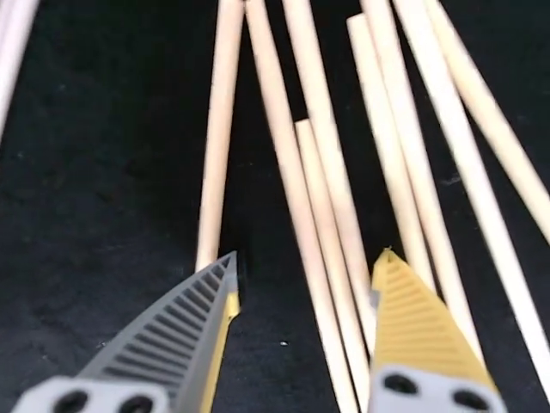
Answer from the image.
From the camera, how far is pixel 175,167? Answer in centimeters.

10.9

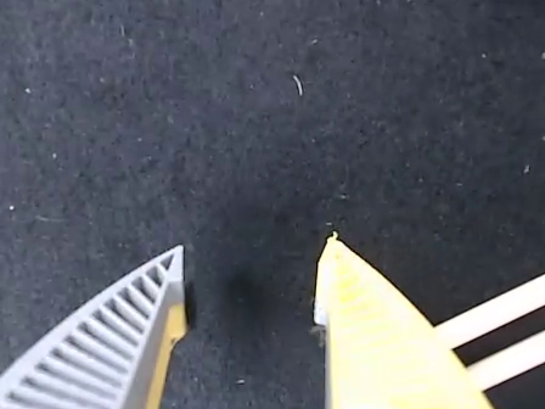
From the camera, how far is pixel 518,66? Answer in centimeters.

13.6

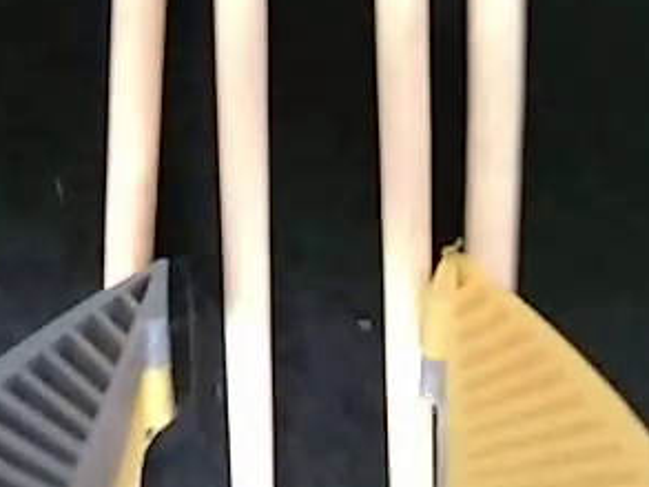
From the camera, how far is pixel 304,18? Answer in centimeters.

11.6

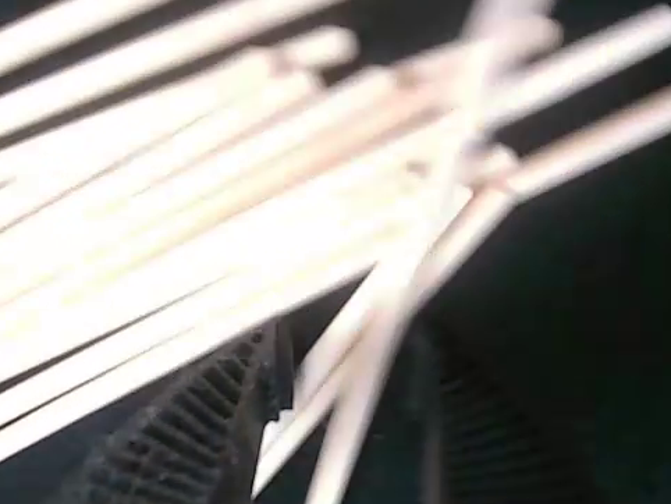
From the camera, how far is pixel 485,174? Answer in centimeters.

11.1

